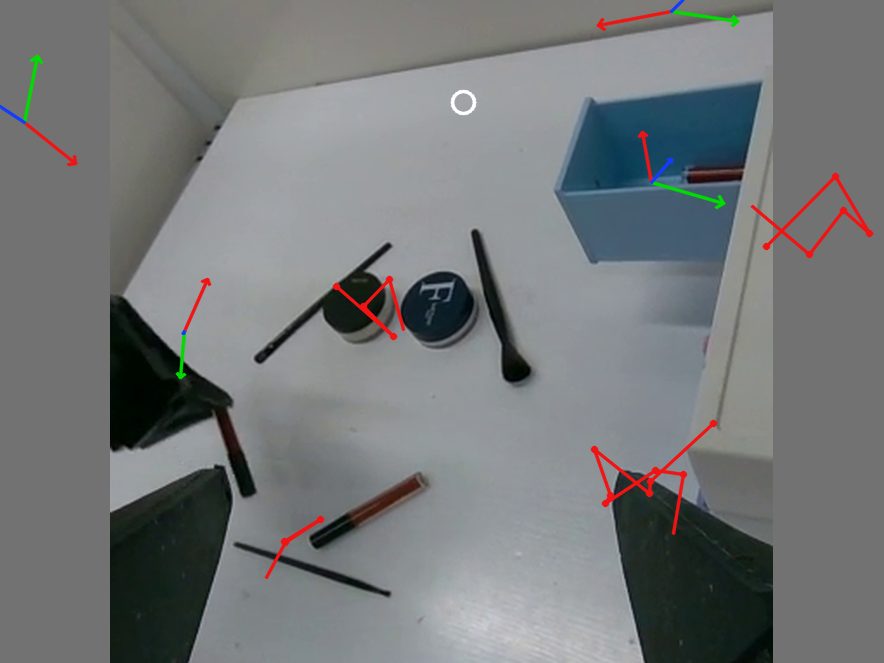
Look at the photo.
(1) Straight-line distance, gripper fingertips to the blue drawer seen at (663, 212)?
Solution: 29.6cm
